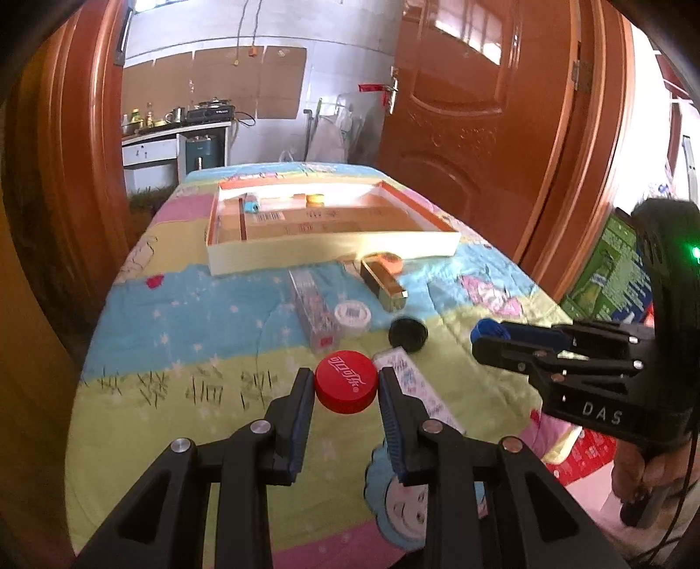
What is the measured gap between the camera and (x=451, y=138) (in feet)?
2.320

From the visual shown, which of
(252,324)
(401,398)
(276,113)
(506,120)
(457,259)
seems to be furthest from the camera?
(276,113)

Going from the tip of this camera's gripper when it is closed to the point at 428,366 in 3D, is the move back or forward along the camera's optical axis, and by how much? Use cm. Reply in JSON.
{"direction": "forward", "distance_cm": 6.1}

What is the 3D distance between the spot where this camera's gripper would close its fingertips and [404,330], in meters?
0.088

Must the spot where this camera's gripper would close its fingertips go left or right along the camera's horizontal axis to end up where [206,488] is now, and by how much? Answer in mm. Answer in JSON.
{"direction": "left", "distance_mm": 45}

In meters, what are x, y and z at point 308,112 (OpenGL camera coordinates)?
(-0.318, 1.565, -1.743)

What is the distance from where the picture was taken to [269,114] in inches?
65.40

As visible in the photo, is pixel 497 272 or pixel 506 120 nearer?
pixel 497 272

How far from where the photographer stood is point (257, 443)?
7.1cm

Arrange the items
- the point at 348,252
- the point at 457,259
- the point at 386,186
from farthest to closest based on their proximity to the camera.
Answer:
the point at 386,186 > the point at 457,259 > the point at 348,252

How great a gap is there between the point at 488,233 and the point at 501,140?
0.924 feet

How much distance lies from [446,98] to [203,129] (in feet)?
4.705

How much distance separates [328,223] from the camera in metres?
0.340

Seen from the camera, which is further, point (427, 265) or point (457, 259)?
point (457, 259)

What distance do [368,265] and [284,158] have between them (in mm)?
1309

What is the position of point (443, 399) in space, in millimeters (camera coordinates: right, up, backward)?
(66, -64, -169)

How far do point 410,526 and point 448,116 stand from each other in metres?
0.996

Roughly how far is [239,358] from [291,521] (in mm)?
111

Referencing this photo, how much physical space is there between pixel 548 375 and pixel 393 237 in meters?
0.220

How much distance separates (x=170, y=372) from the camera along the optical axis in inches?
5.87

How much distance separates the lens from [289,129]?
69.84 inches

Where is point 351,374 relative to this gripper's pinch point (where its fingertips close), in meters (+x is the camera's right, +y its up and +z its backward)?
(0.002, 0.004, 0.010)

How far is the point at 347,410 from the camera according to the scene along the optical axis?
11.6 cm

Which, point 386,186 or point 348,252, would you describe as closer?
point 348,252

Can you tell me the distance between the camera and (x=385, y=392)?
3.99 inches

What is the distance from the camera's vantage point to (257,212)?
0.340 meters

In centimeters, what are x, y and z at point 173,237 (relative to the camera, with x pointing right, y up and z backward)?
(-21.8, 8.6, -27.9)
